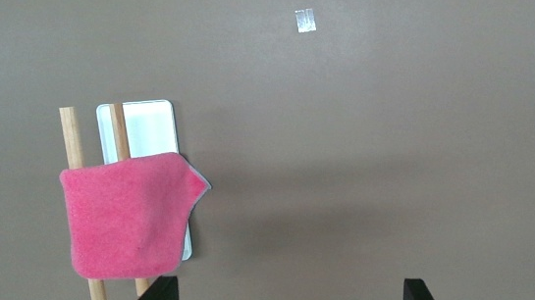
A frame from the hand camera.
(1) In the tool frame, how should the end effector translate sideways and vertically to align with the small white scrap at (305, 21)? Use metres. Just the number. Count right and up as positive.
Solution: [-0.006, 0.197]
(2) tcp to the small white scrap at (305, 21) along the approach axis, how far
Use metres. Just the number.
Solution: 0.382
